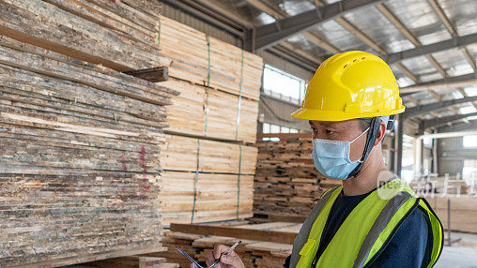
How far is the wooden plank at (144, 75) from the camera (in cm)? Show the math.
Edge pixels: (125, 73), (167, 67)
Physical size ≈ 26.4 cm
Apparent size = √((167 - 125)² + (73 - 67)²) = 42 px
Focal length ≈ 450 px
Distance = focal length × physical size / apparent size = 450 × 26.4 / 42 = 282.9 cm
